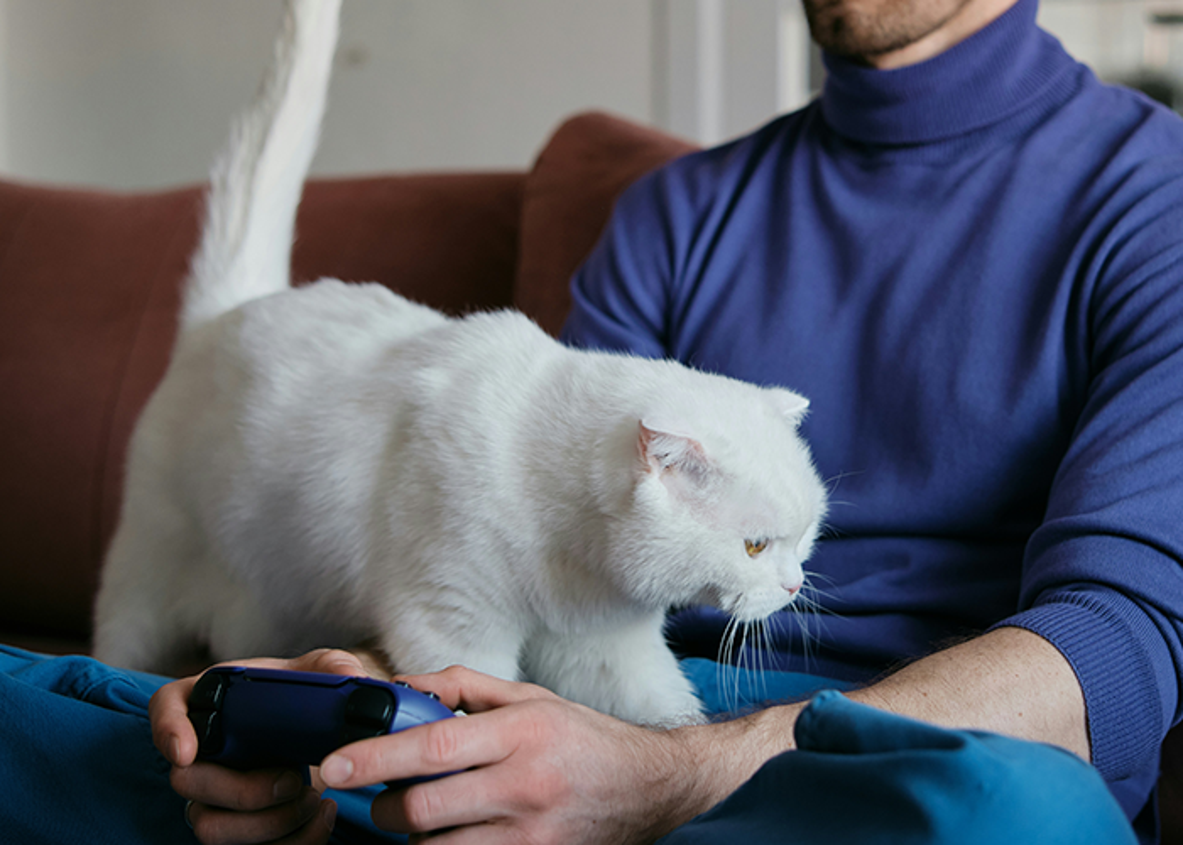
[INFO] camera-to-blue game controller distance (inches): 27.4
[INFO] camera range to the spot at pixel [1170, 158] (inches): 39.5
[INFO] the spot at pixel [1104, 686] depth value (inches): 32.6
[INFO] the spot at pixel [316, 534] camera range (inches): 36.6
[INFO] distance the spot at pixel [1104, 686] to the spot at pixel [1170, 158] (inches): 15.8
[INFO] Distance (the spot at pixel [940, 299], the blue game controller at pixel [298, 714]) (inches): 22.5
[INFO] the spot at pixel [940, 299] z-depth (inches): 40.5
